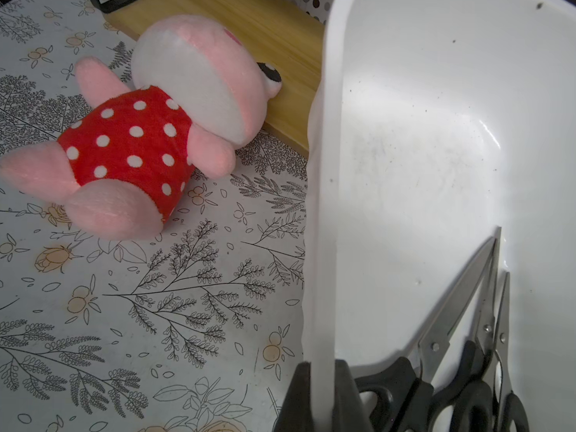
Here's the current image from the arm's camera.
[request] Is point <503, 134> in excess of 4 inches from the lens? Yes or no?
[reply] yes
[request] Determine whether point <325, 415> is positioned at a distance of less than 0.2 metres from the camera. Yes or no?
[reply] yes
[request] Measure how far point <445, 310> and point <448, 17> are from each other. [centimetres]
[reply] 13.6 centimetres
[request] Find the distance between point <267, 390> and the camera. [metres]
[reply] 0.185 metres
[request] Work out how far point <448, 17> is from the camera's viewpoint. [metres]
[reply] 0.114 metres
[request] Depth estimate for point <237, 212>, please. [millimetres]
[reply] 239 millimetres
